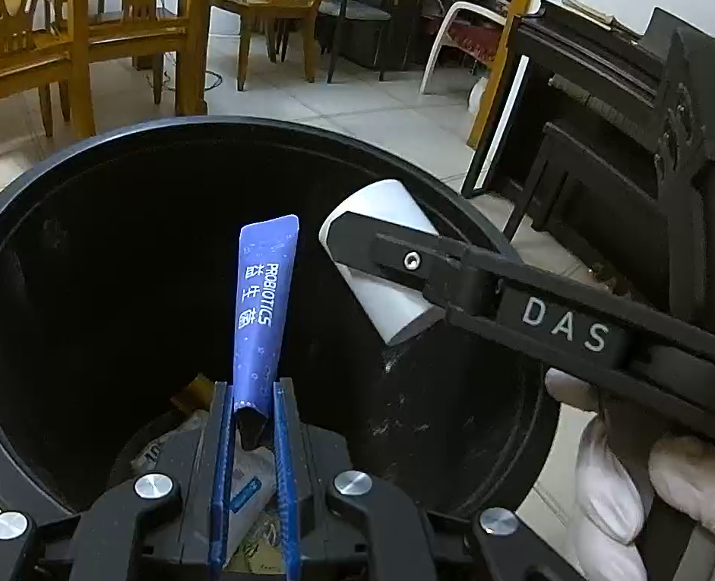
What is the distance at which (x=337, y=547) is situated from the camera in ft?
0.228

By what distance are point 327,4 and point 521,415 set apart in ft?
8.576

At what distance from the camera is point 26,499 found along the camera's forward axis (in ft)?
0.301

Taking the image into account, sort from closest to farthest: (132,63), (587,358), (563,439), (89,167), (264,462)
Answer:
(587,358) < (89,167) < (264,462) < (563,439) < (132,63)

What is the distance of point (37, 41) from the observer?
95.7 centimetres

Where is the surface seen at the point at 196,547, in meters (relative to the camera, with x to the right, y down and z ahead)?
(-0.024, 0.042, 0.065)

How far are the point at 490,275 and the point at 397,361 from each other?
0.613 feet

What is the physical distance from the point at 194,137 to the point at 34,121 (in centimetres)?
185.1

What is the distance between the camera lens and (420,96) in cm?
268.1

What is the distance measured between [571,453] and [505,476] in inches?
42.34

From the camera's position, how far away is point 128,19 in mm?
1177

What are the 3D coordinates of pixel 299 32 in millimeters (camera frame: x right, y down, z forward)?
(-302, -1659, 2691)

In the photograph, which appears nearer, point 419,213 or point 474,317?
point 474,317

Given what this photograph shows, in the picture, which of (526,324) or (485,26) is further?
(485,26)

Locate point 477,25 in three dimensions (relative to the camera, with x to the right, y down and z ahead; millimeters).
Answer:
(844, -1643, 2588)

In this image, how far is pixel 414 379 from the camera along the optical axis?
11.04 inches

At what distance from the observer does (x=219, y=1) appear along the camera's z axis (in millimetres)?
1949

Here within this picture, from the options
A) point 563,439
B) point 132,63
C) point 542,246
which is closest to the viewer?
point 563,439

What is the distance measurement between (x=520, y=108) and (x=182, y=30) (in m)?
1.265

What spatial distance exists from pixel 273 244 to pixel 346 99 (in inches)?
93.87

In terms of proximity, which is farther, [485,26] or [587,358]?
[485,26]

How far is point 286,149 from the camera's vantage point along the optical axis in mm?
281

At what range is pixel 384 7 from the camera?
2467 millimetres
